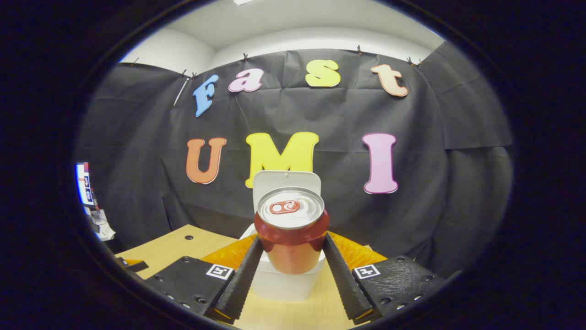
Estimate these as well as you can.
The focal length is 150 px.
What distance is the open lid at (287, 178) from the camera at in centimetres? Answer in a sentence. -> The distance from the camera to the open lid at (287, 178) is 39.1cm.
How much more distant than the spot at pixel (305, 197) is the spot at pixel (267, 264) in centimetres? Answer in a sentence. -> Subtracting the depth of the spot at pixel (305, 197) from that of the spot at pixel (267, 264) gives 12.5cm.
Which is further into the scene, the spot at pixel (382, 135) or the can at (291, 234)? Answer in a sentence. -> Depth comparison of the spot at pixel (382, 135) and the can at (291, 234): the farther is the spot at pixel (382, 135).
What's the spatial distance between the open lid at (287, 178) and the can at (291, 234) in centimetres? Answer in a sentence. -> The segment joining the open lid at (287, 178) and the can at (291, 234) has a length of 29.5cm.
distance from camera to the spot at pixel (362, 114) in centimetres? Answer in a sentence. -> The estimated depth of the spot at pixel (362, 114) from the camera is 59.4cm.
